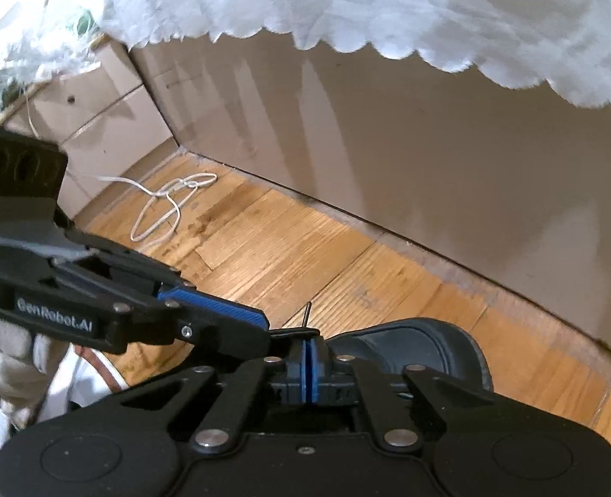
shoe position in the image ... (416, 344)
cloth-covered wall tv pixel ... not in frame
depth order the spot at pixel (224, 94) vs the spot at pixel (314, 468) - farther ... spot at pixel (224, 94)
